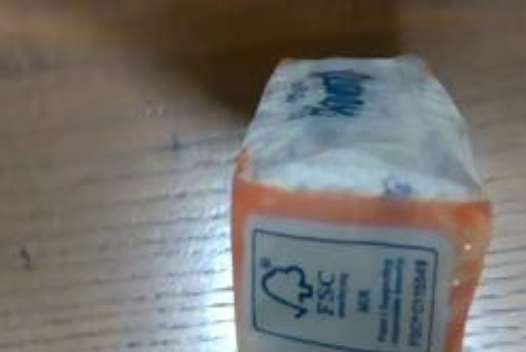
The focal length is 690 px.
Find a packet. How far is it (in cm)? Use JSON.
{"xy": [363, 214], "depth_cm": 6.1}
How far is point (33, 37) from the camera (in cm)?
12.2
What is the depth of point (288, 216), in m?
0.06
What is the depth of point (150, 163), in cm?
13.0
